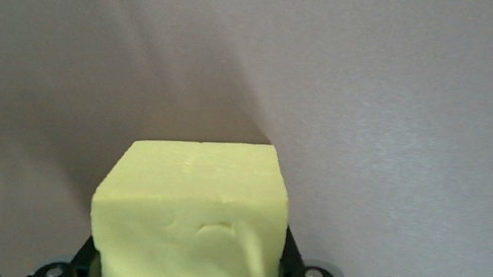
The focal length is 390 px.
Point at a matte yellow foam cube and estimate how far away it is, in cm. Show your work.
Position in the image: (189, 216)
Endpoints: (94, 239), (284, 239)
Size in the image = 284 - 94 = 190 px
Physical size ≈ 6.0 cm
Distance = focal length × physical size / size in the image = 390 × 6.0 / 190 = 12.3 cm
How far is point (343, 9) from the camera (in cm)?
16.6
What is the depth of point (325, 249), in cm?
18.7
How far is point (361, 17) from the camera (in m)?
0.166
